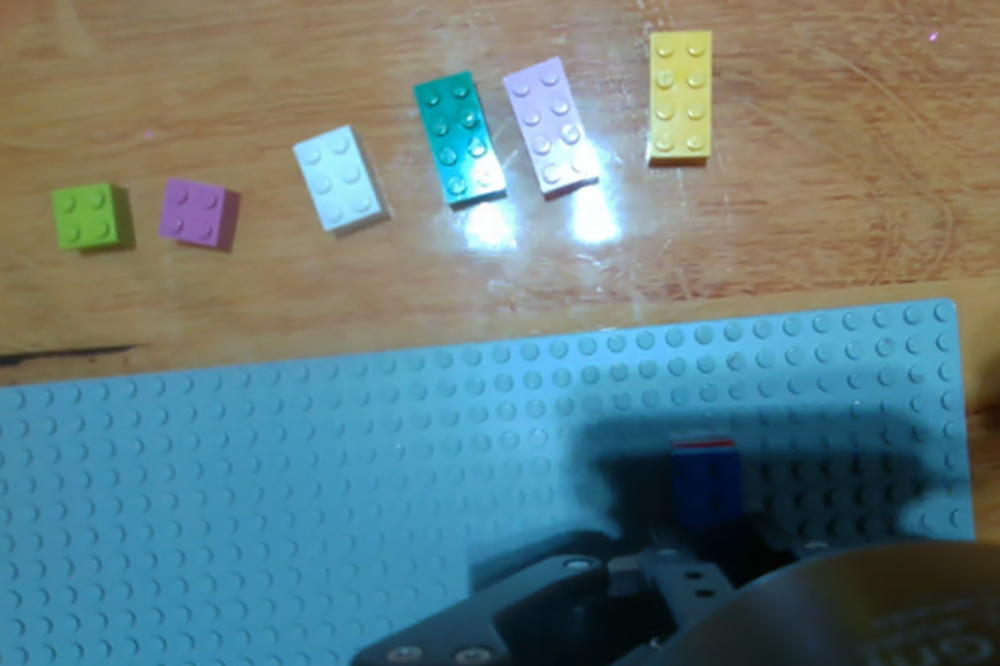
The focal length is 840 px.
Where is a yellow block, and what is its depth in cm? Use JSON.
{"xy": [681, 49], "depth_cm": 22.4}
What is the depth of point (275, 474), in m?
0.235
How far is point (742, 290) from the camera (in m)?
0.234
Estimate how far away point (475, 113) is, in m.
0.224
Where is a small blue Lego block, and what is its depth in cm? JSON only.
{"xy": [707, 468], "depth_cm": 22.4}
